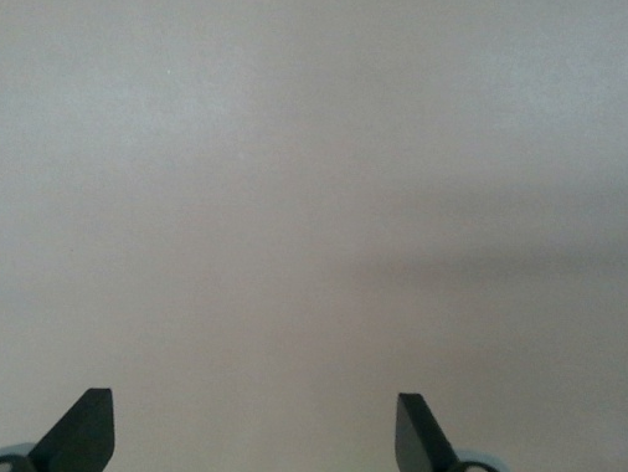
### distance the point at (222, 163) and the point at (506, 209)
[millimetres]
about 366 millimetres

### What distance is the point at (608, 126) from the camera at in millimetres?
about 608 millimetres

### i need the depth for the point at (81, 39)
[millimetres]
about 577 millimetres

### Taking depth into account, what's the distance between the point at (515, 180) and the point at (175, 185) in millimetres?
about 432 millimetres

